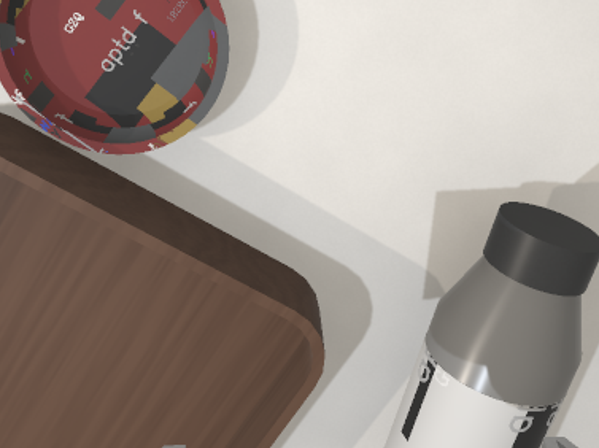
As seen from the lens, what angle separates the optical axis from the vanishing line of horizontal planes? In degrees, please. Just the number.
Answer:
66
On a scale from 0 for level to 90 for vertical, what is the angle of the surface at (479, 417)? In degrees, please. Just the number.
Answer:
22
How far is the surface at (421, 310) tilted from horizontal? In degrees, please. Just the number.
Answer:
0
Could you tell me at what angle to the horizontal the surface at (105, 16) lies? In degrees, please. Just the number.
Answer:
0
